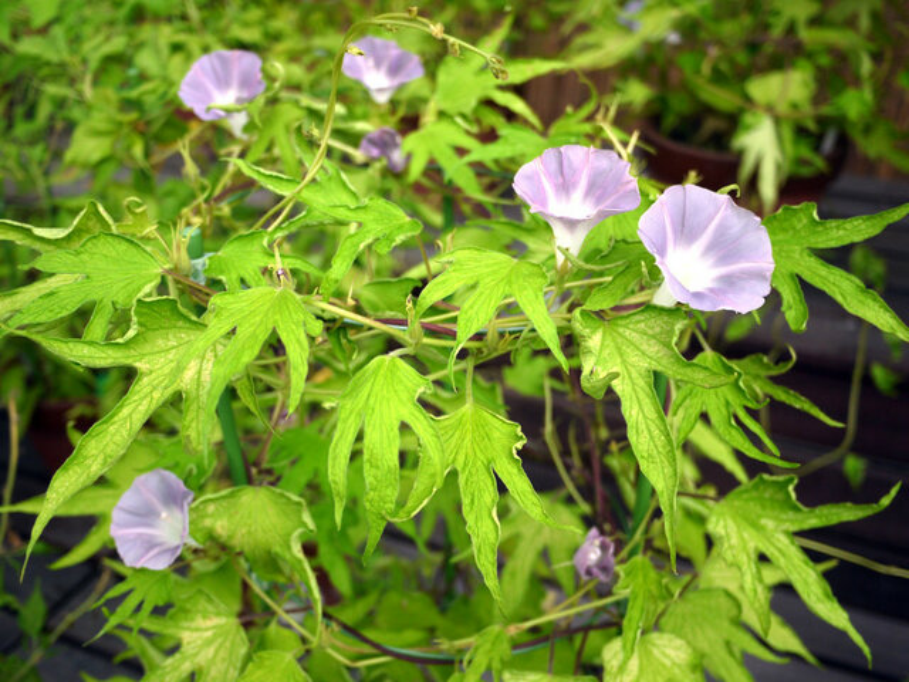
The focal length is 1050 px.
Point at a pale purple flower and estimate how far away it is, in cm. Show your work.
Pixel: (708, 250)
Opposite edges: (654, 203), (763, 300)
Apparent span = sqrt((763 - 654)^2 + (300 - 203)^2) = 146 px
True span: about 6.0 cm
Depth = focal length * true span / apparent span = 1050 * 6.0 / 146 = 43.2 cm
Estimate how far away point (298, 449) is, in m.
0.563
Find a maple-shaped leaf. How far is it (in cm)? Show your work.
Pixel: (142, 398)
Opposite edges: (29, 551), (185, 316)
Apparent span = sqrt((185 - 29)^2 + (551 - 316)^2) = 282 px
True span: about 11.4 cm
Depth = focal length * true span / apparent span = 1050 * 11.4 / 282 = 42.4 cm
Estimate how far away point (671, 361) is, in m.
0.414
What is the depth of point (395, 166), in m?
0.625
